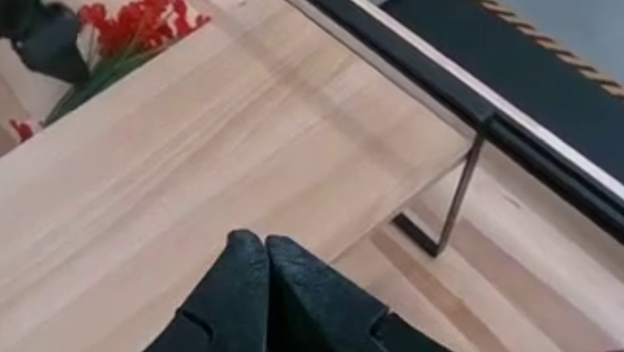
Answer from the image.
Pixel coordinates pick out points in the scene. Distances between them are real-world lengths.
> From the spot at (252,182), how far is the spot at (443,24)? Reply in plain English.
About 1593 millimetres, straight-line.
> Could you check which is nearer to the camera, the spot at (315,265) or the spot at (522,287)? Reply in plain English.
The spot at (315,265) is nearer.
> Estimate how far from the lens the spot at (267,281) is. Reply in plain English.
It's roughly 85 millimetres from the lens.
